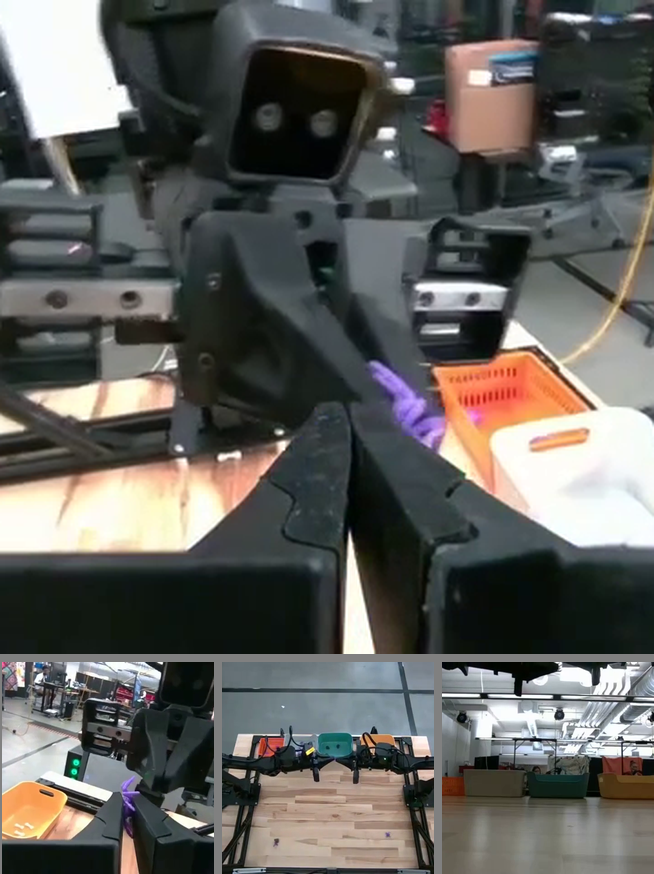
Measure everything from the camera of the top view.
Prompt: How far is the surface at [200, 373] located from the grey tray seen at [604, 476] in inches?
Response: 18.5 in.

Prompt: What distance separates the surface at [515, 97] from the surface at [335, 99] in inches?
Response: 86.2 in.

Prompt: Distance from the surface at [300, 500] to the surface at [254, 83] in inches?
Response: 5.6 in.

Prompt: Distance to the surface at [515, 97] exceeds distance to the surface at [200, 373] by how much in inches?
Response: 77.0 in.

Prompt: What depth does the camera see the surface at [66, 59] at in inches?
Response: 103.0 in.

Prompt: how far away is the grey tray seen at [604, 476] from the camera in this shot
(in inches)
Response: 20.8 in.

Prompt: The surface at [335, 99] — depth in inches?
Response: 7.3 in.

